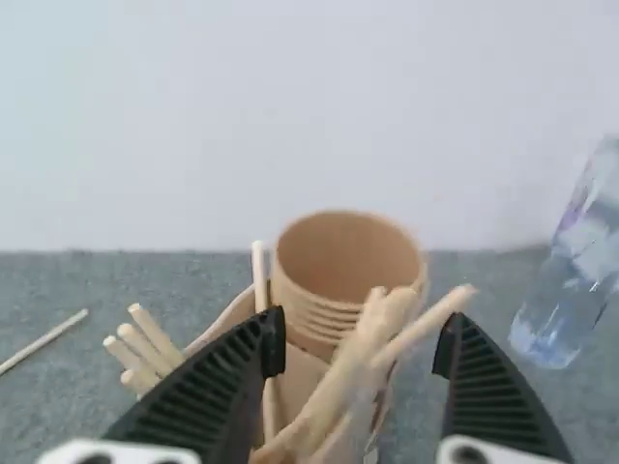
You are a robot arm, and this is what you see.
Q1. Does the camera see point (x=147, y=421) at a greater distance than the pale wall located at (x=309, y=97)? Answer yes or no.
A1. no

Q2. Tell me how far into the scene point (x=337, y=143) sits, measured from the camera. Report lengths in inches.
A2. ~18.4 inches

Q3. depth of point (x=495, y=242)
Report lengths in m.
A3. ~0.570 meters

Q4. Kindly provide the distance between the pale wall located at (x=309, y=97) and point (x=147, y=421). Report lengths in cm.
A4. ~39.4 centimeters

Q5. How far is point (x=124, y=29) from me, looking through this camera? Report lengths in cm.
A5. ~38.6 centimeters

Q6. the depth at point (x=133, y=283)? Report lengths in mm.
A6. ~446 millimeters

